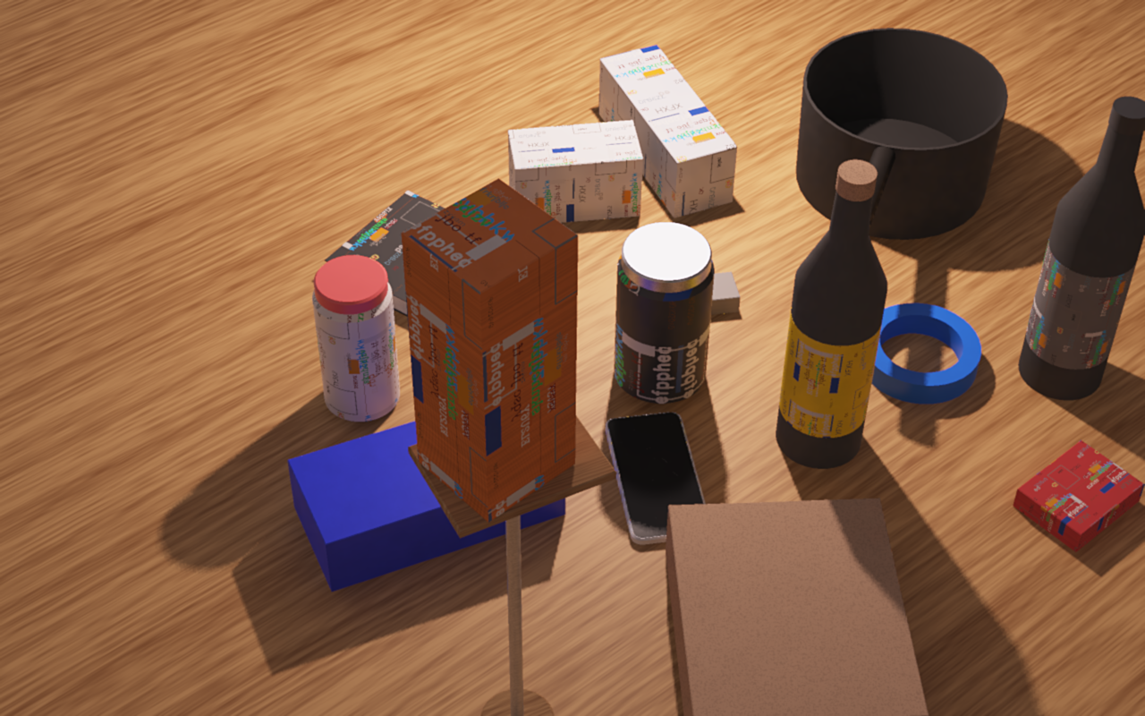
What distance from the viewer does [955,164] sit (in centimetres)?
178.2

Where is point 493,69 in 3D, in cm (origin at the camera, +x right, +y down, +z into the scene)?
(-8.7, -31.6, 203.8)

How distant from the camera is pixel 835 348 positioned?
1521 mm

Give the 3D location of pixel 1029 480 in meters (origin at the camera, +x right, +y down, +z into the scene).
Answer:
(0.389, 0.104, 1.587)

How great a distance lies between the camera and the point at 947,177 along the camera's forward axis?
1791 millimetres

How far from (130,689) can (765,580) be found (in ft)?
1.654

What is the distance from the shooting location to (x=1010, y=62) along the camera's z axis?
205.5 cm

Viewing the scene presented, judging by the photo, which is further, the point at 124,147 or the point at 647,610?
the point at 124,147

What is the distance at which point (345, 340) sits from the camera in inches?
62.26

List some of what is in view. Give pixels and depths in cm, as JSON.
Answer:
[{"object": "bottle", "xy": [834, 332], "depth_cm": 150.9}, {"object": "phone", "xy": [652, 471], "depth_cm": 161.0}]

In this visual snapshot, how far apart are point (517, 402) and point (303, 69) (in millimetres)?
1004

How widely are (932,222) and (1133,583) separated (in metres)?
0.448

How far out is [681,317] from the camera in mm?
1598

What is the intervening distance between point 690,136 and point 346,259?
0.418 metres

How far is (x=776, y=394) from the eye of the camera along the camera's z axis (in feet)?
5.539

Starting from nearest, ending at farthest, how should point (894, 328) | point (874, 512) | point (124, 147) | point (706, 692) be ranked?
point (706, 692)
point (874, 512)
point (894, 328)
point (124, 147)

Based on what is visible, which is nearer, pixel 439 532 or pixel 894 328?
pixel 439 532

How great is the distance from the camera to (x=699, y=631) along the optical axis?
142.3 cm
